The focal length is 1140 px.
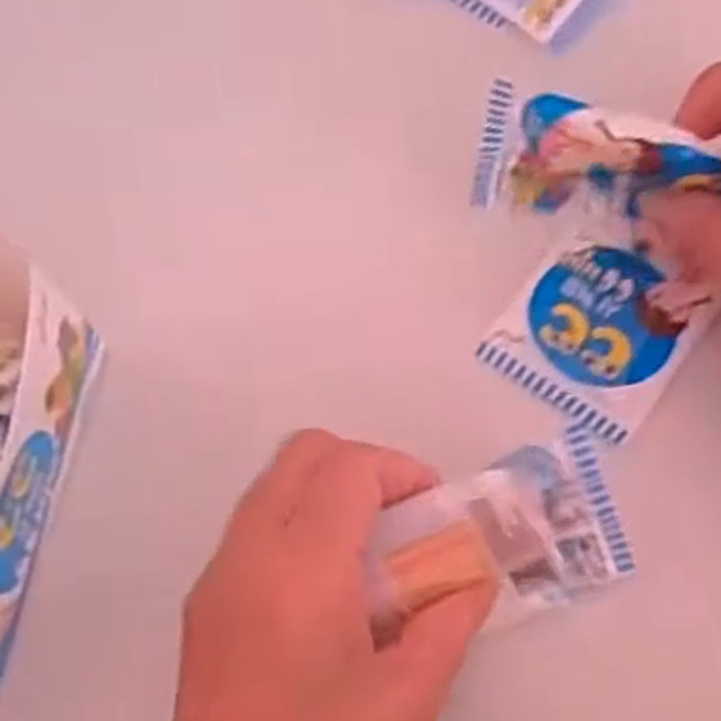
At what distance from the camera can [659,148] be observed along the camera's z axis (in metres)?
0.360

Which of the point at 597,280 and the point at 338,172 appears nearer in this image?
the point at 597,280

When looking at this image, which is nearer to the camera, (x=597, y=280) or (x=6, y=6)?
(x=597, y=280)

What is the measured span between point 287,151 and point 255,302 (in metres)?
0.088

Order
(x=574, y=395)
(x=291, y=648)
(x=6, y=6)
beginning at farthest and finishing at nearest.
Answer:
(x=6, y=6), (x=574, y=395), (x=291, y=648)

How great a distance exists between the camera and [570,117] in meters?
0.364

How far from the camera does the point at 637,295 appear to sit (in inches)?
16.01

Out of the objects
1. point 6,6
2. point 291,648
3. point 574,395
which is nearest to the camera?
point 291,648

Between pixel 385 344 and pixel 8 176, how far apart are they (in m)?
0.221

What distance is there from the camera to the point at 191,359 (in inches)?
25.64

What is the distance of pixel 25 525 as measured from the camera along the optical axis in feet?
1.216

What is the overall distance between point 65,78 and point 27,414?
0.326m

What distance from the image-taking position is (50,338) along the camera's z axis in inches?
14.50

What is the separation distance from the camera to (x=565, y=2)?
0.455 metres

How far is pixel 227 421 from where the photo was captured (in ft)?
2.148

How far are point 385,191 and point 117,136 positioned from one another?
0.491 feet

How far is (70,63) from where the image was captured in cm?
63.1

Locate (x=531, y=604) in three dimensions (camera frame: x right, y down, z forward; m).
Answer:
(0.057, 0.081, 0.372)

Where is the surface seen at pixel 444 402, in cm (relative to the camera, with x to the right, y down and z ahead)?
(5.0, 2.5, 67.3)

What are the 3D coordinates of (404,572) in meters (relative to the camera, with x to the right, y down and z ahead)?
(0.014, 0.066, 0.354)

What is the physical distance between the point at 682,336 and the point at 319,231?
303mm

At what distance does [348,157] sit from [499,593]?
0.352 m

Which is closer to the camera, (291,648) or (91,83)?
(291,648)
